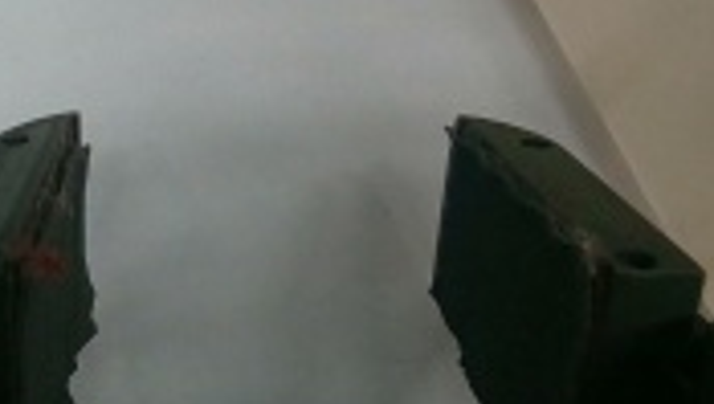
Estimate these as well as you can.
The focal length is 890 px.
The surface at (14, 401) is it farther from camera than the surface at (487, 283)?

No.

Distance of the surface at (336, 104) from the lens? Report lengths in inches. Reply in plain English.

5.6 inches from the camera.

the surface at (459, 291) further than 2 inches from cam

Yes.

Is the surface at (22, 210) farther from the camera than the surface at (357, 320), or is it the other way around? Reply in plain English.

My answer is the surface at (357, 320).

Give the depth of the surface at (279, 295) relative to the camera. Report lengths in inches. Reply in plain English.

Depth: 5.0 inches.

